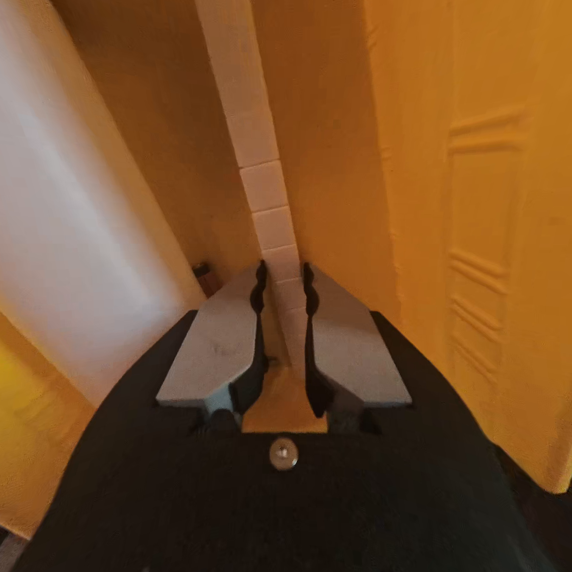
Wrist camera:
From the camera, the spot at x=508, y=476 is more distant than the spot at x=101, y=52 by 11.9 centimeters.
Between the spot at x=65, y=257 and the spot at x=192, y=106, the one closer to the camera is the spot at x=65, y=257.
From the lens, the spot at x=177, y=405 is about 6.3 centimeters away.
The 3D distance between the spot at x=192, y=106 and the spot at x=7, y=526 comes to 19.4 centimeters.
The spot at x=100, y=333 lies at roughly 9.1 centimeters from the camera.
The estimated depth of the spot at x=7, y=526 from the camera is 9.2 centimeters.
